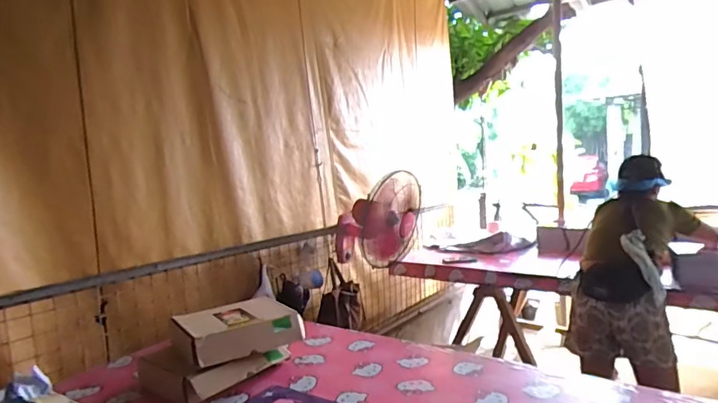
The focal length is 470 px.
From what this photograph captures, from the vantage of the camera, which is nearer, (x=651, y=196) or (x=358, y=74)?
(x=651, y=196)

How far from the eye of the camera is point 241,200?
1.855 meters

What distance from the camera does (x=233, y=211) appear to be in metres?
1.827

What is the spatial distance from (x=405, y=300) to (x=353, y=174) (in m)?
0.783

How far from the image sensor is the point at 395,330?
8.557 feet

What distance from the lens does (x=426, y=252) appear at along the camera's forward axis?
265.0cm

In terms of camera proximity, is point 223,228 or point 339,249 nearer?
point 223,228

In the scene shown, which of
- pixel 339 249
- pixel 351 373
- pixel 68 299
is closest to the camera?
pixel 351 373

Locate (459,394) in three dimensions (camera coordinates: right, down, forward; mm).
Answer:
(222, 426, 1032)

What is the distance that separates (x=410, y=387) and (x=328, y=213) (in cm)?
130.3

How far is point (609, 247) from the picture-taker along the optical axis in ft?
6.053

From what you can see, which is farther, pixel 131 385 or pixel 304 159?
pixel 304 159

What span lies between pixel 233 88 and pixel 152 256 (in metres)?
0.741

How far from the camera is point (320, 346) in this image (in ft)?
4.439

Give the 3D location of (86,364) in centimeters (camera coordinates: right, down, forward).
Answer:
(-76.6, 45.8, 131.3)

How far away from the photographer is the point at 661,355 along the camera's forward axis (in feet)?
5.297

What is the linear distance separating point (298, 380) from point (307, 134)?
1323mm

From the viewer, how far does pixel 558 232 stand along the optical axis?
2578mm

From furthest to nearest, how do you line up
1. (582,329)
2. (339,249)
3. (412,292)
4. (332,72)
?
1. (412,292)
2. (332,72)
3. (339,249)
4. (582,329)

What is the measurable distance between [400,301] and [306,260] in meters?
0.798

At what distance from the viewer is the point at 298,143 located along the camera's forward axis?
217.4 centimetres

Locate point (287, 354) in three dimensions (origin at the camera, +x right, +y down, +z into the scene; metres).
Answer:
(-0.183, 0.393, 1.205)

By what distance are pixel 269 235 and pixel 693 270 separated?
64.52 inches
